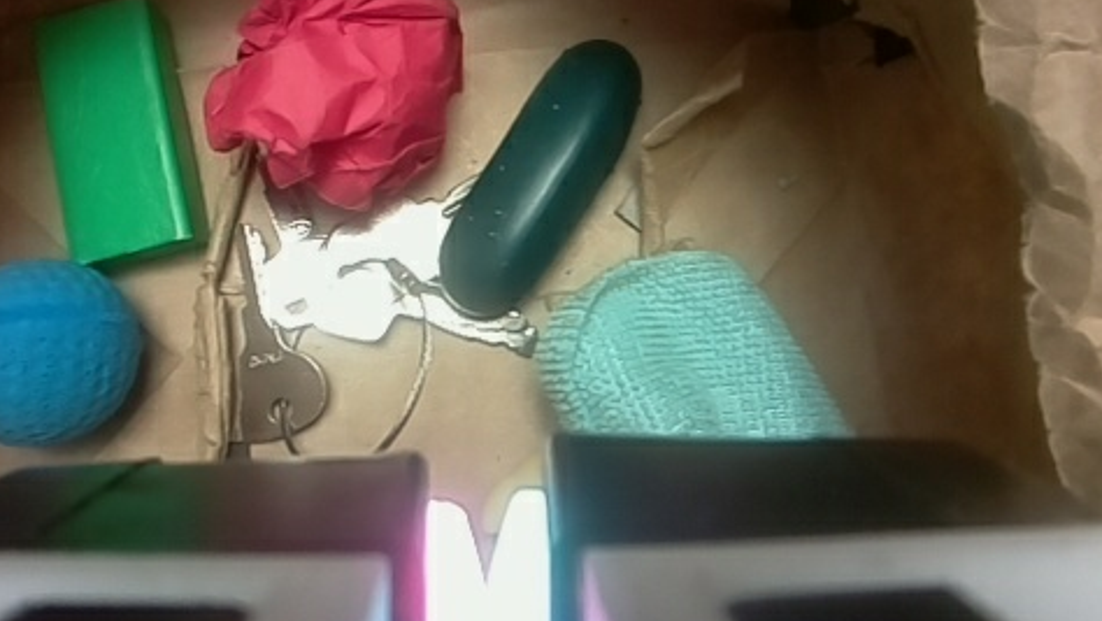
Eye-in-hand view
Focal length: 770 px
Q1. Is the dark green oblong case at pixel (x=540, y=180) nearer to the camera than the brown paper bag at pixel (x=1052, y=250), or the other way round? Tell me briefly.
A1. Closer: the brown paper bag

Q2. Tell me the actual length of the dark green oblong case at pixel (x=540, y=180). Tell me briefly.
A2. Best guess, 7.2 centimeters.

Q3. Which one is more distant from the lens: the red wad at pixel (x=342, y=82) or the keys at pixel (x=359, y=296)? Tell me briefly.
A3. Looks like the keys.

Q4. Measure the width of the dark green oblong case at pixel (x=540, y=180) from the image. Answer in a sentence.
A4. That'd be about 2.6 centimeters.

